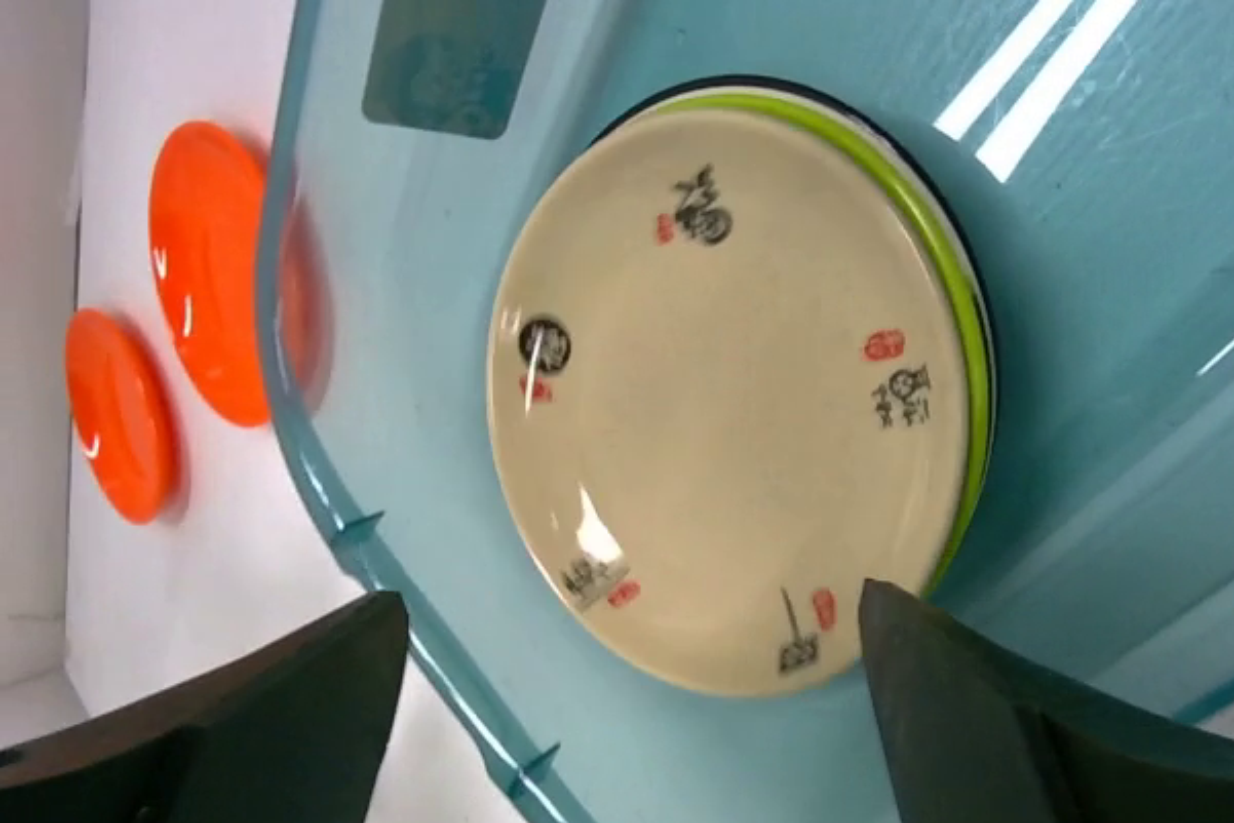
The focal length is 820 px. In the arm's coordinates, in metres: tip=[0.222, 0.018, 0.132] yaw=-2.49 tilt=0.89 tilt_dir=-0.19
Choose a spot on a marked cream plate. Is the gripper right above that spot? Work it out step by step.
Marked cream plate: at (727, 390)
Where the gripper would land: (831, 514)
Offset right in the picture ≈ -0.032 m
Offset up in the picture ≈ 0.028 m
Picture right, in the arm's axes = (cos(yaw), sin(yaw)) = (cos(-2.49), sin(-2.49)) = (-0.795, -0.606)
Picture up, in the arm's axes = (-sin(yaw), cos(yaw)) = (0.606, -0.795)
Move = offset right * picture right + offset up * picture up = -0.032 * (-0.795, -0.606) + 0.028 * (0.606, -0.795) = (0.042, -0.003) m
Target = tip + move = (0.222, 0.018) + (0.042, -0.003) = (0.264, 0.015) m
Distance to move = sqrt(0.042^2 + (-0.003)^2) = 0.042 m
Lined up (within 0.02 m)? 0.042 >= 0.02, so no
